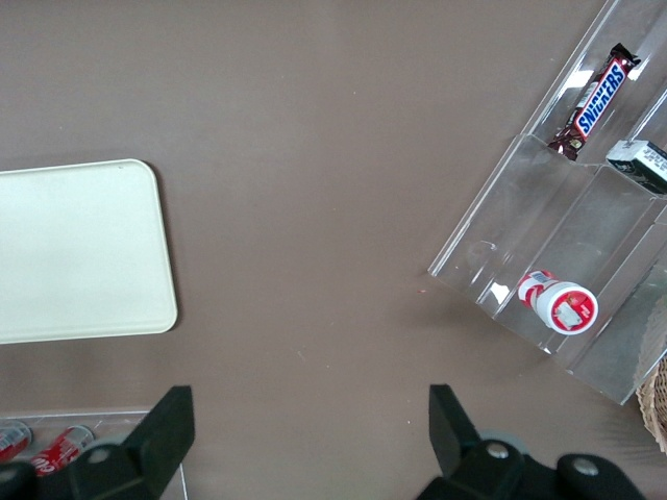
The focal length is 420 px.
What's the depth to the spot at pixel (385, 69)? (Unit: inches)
21.7
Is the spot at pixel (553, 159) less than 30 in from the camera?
yes
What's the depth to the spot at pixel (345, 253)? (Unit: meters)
0.599
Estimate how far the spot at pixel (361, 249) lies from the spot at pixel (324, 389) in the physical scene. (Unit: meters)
0.225
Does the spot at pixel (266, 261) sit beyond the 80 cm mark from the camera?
no
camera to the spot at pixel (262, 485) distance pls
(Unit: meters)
0.674
